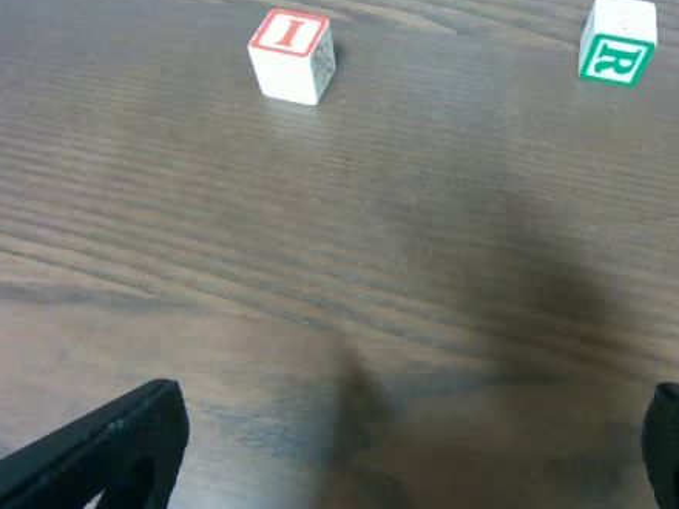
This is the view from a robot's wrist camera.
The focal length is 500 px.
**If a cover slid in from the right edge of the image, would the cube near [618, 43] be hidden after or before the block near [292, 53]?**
before

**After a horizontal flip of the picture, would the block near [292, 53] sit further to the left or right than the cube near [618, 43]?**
right

